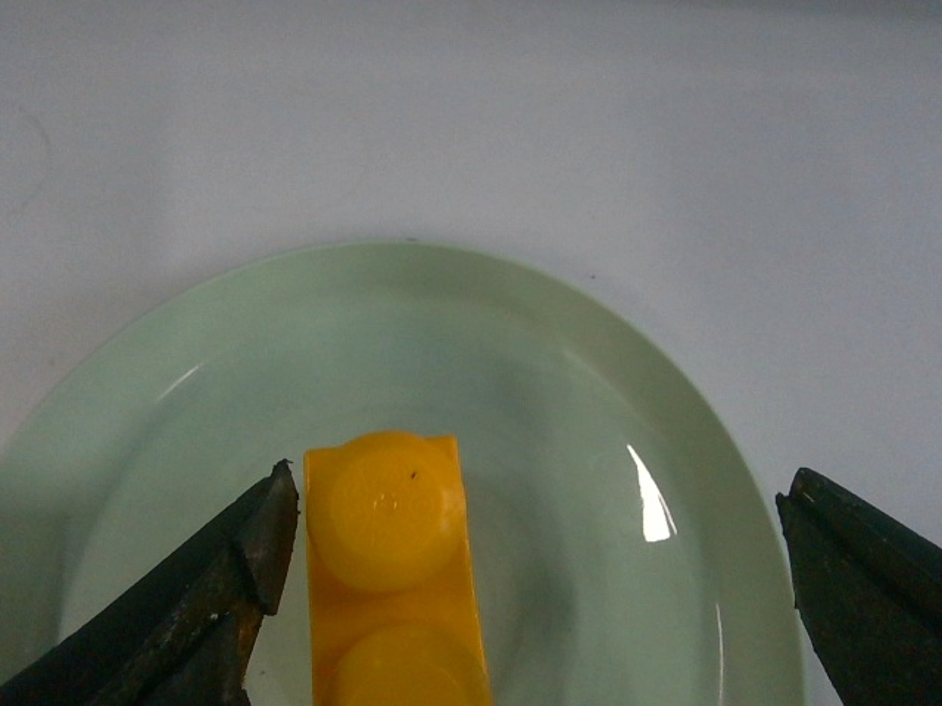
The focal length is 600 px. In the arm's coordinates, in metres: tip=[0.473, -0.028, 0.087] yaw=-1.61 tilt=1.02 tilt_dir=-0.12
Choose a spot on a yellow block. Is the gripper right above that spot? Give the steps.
Yellow block: pixel (390, 575)
Where the gripper would land: (498, 559)
Offset right in the picture ≈ -0.024 m
Offset up in the picture ≈ -0.011 m
Picture right, in the arm's axes = (cos(yaw), sin(yaw)) = (cos(-1.61), sin(-1.61)) = (-0.039, -0.999)
Picture up, in the arm's axes = (-sin(yaw), cos(yaw)) = (0.999, -0.039)
Move = offset right × picture right + offset up × picture up = -0.024 × (-0.039, -0.999) + (-0.011) × (0.999, -0.039) = (-0.010, 0.024) m
New position = tip + move = (0.473, -0.028) + (-0.010, 0.024) = (0.463, -0.004) m
Distance to move = √((-0.010)² + 0.024²) = 0.026 m
Lined up (within 0.02 m)? 0.026 ≥ 0.02, so no
